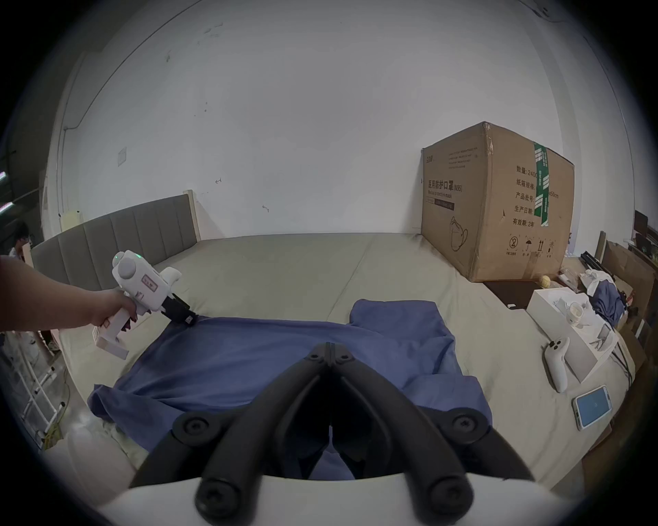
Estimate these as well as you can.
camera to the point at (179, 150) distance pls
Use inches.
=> 39.5 in.
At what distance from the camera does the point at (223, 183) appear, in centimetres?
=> 108.9 cm.
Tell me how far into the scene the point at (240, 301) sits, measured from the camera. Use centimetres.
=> 47.7 cm.
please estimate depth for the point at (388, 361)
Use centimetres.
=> 27.9 cm.
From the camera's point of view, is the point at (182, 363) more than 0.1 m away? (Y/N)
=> Y.
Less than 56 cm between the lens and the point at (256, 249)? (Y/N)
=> N.
